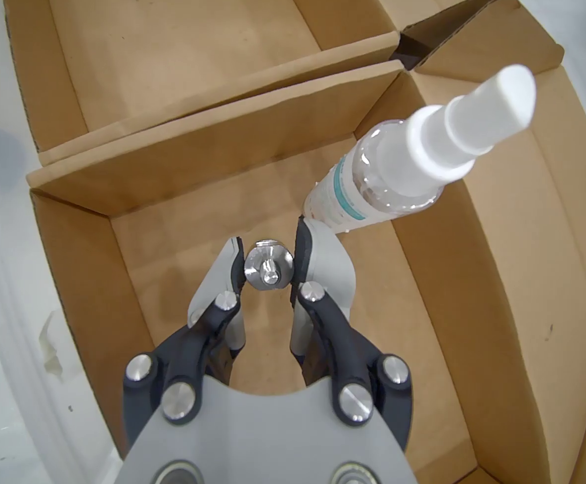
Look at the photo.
Let me know the depth of pixel [524, 168].
a) 0.115 metres
b) 0.190 metres
b) 0.190 metres
the depth at pixel [136, 135]?
a) 0.207 metres
b) 0.107 metres
c) 0.400 metres
b) 0.107 metres
How far from the camera would you say pixel [282, 230] is?
a) 0.182 metres
b) 0.105 metres
a) 0.182 metres
From the camera's viewpoint, is pixel [167, 162] closer in than pixel [419, 358]?
a) No
b) Yes
b) Yes
How far away does pixel [247, 64] sit from the point where this was shot?
a) 0.410 metres
b) 0.186 metres
b) 0.186 metres
